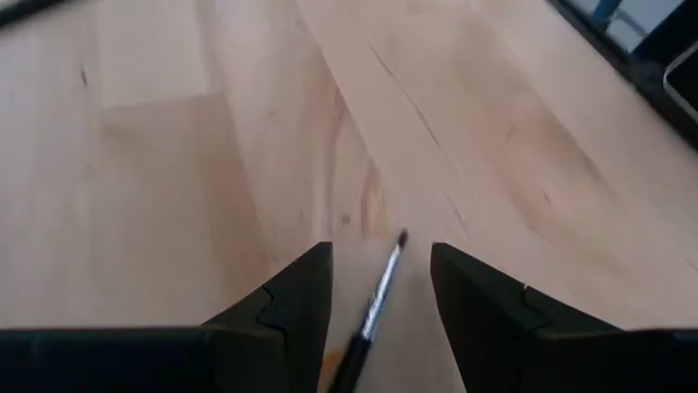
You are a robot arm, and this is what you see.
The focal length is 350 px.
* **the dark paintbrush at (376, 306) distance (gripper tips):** 1.4 centimeters.
